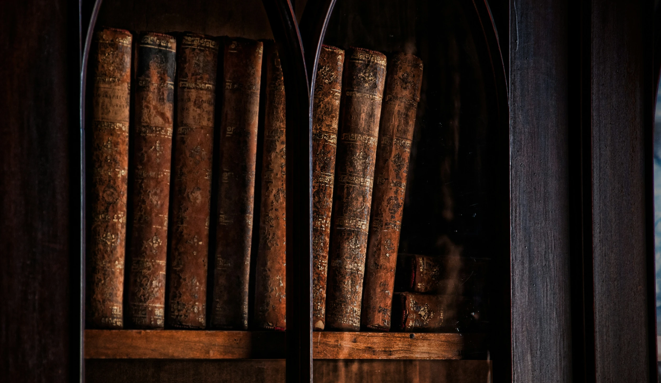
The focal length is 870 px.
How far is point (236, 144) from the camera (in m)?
0.829
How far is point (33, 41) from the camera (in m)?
0.740
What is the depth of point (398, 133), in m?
0.888
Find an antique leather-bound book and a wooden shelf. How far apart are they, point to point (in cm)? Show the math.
Antique leather-bound book: at (107, 176), depth ≈ 78.7 cm
Wooden shelf: at (276, 346), depth ≈ 83.0 cm
Difference in the image plane ≈ 22.1 cm
Depth difference = 83.0 - 78.7 = 4.3 cm
Total distance = √(difference in the image plane² + depth difference²) = √(22.1² + 4.3²) = 22.5 cm
